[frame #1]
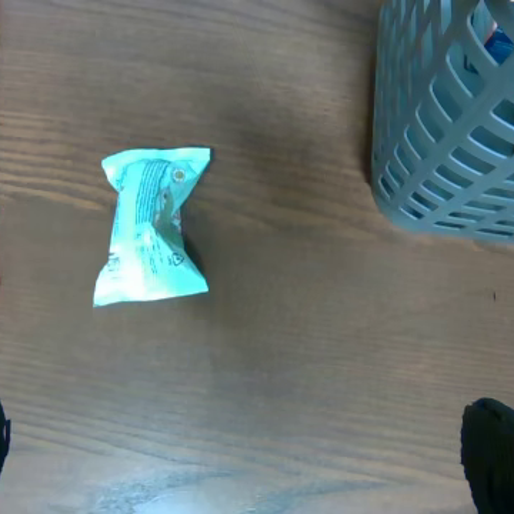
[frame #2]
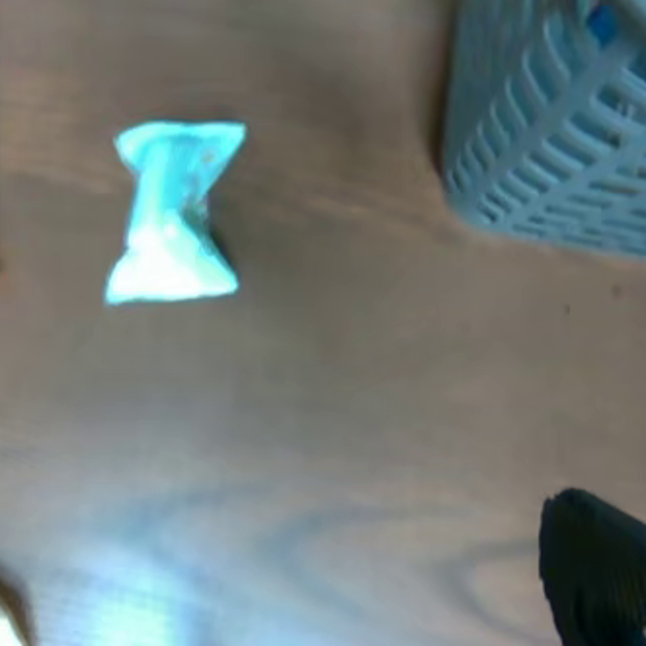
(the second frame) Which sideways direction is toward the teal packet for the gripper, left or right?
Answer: Left
